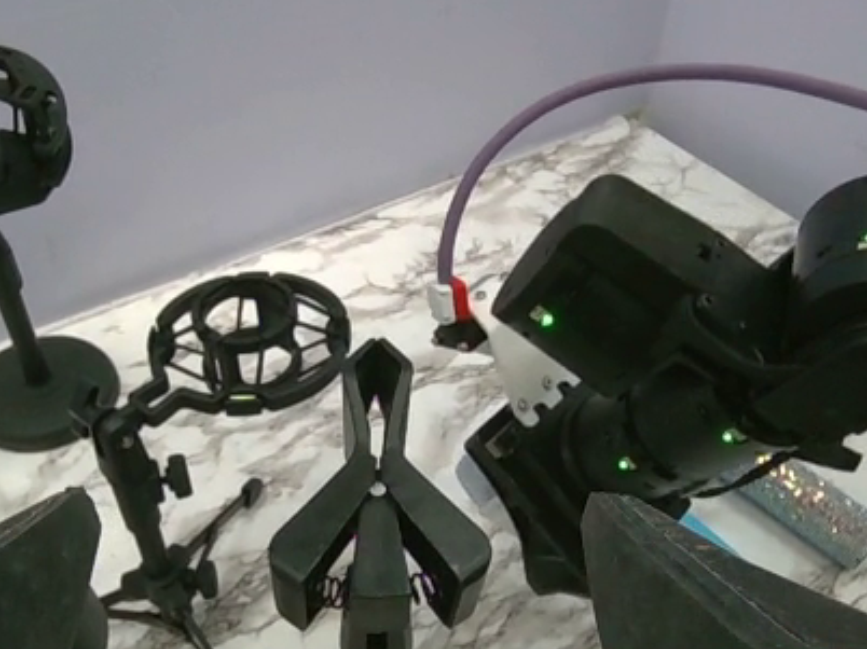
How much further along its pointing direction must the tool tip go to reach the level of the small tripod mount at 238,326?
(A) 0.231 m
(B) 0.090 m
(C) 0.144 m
(A) 0.231 m
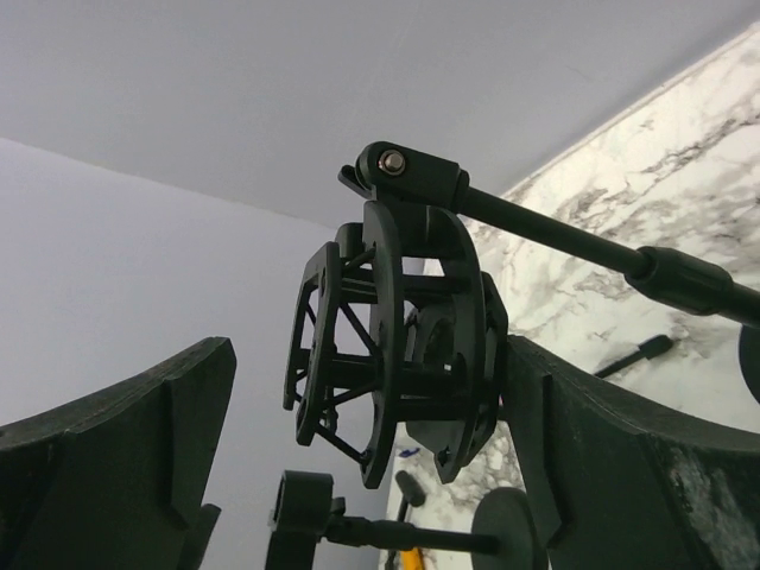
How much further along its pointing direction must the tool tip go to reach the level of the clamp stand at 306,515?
0.014 m
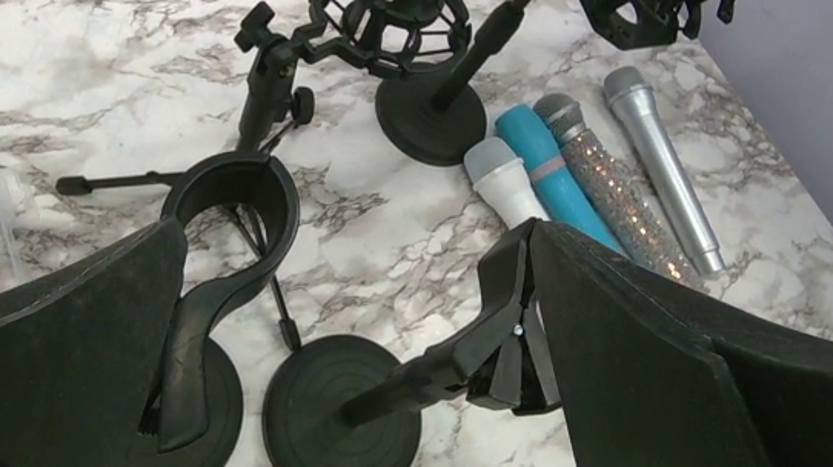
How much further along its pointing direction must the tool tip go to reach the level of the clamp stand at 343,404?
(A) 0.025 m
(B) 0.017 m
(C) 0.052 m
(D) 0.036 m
(C) 0.052 m
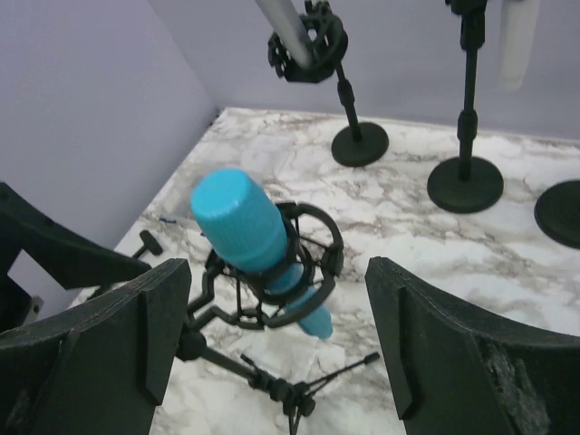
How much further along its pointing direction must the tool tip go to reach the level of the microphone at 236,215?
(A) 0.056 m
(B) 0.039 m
(B) 0.039 m
